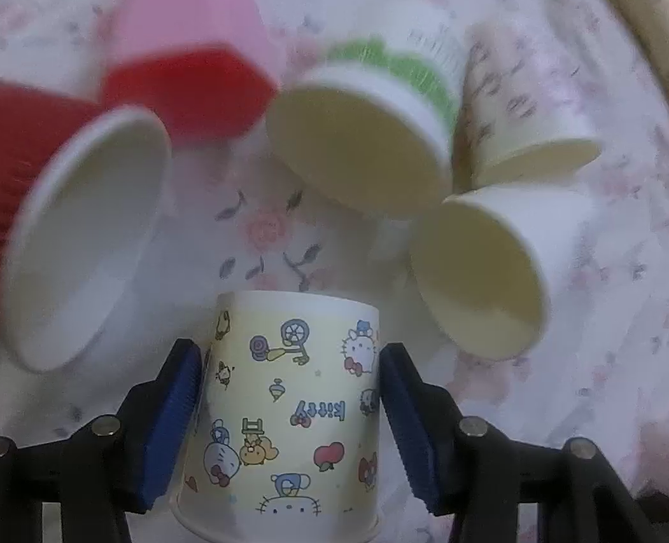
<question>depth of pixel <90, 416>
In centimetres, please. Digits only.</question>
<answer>12.9</answer>
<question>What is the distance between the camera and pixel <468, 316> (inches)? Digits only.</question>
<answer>6.4</answer>
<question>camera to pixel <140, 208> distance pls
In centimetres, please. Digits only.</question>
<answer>13.6</answer>
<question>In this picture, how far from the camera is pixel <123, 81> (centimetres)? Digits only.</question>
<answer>9.5</answer>
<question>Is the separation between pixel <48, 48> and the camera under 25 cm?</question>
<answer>yep</answer>
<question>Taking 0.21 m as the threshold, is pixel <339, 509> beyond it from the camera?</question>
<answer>nope</answer>
